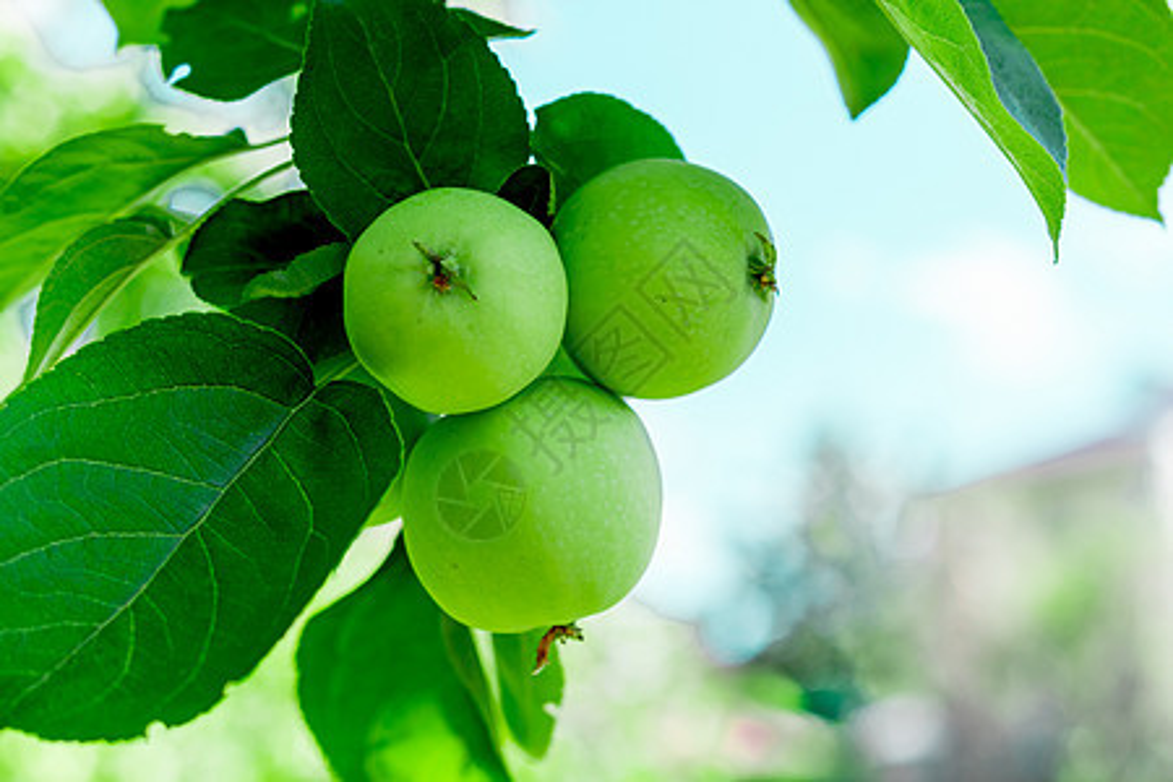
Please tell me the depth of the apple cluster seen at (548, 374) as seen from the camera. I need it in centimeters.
Around 35.5 centimeters.

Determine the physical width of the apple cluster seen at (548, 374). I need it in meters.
About 0.092 meters.

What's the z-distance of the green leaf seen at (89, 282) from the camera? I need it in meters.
0.384 meters, roughly.

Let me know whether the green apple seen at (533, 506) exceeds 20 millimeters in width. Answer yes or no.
Yes

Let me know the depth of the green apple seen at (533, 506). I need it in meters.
The depth is 0.337 meters.

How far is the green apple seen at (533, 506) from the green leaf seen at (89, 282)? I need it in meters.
Approximately 0.115 meters.

